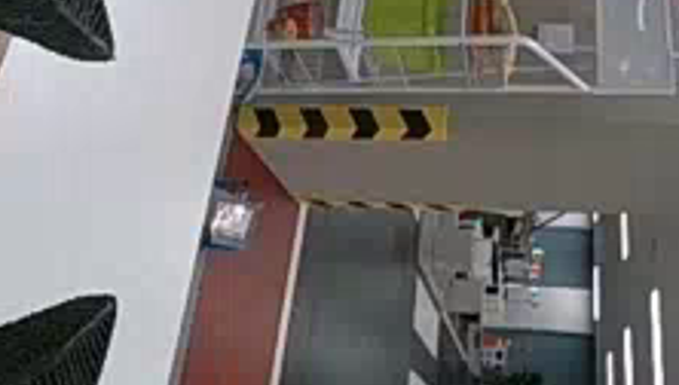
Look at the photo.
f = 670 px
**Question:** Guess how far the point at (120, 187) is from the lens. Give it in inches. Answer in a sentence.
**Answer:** The range from the camera to the point at (120, 187) is 19.4in.

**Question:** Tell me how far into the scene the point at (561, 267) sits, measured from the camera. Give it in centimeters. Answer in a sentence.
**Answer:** The estimated depth of the point at (561, 267) from the camera is 1164.8cm.

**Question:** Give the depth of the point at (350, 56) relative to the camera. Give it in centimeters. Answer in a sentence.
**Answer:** The camera sees the point at (350, 56) at a depth of 224.5cm.

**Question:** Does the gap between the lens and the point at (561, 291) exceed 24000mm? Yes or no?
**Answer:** no

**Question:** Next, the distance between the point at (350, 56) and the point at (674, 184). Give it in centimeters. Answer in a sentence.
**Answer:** Between the point at (350, 56) and the point at (674, 184), the distance is 133.8cm.

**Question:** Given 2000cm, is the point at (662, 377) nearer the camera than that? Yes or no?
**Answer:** yes

